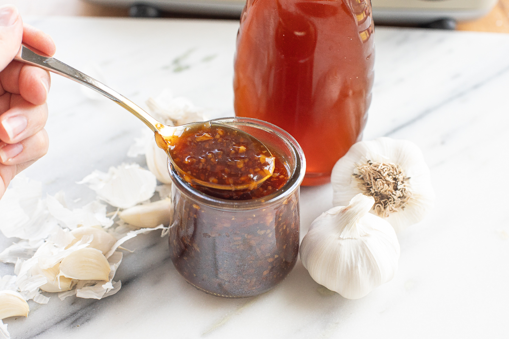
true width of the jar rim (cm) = 6.5
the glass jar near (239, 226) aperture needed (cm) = 7.6
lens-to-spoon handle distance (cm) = 38.1
